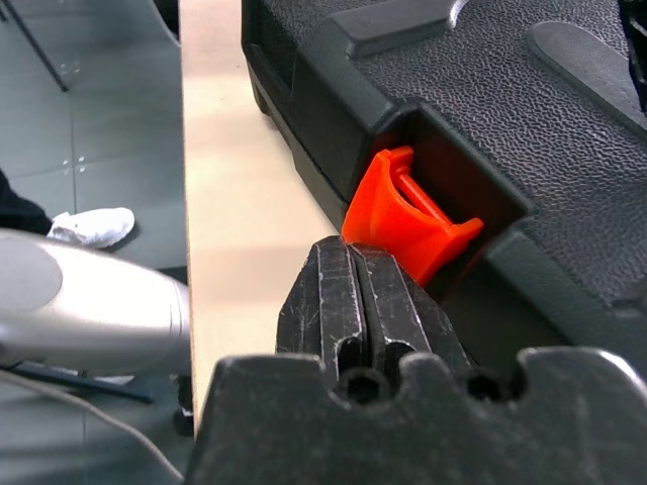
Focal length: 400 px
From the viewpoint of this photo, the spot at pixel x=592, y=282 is 82 millimetres away.
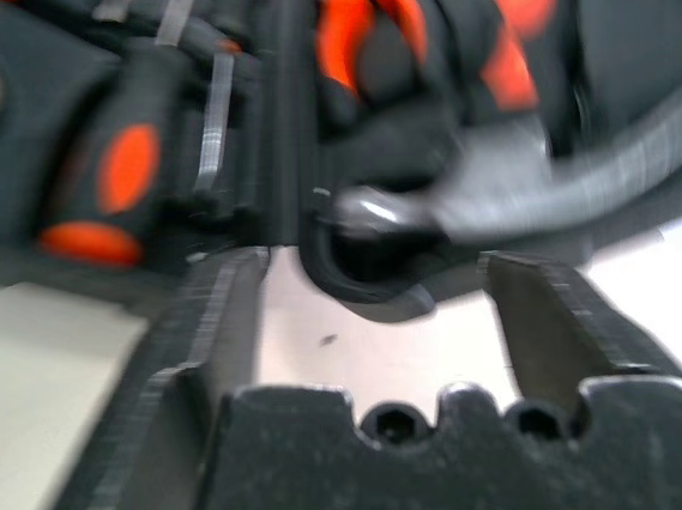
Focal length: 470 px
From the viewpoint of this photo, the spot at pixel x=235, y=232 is 168 millimetres away.
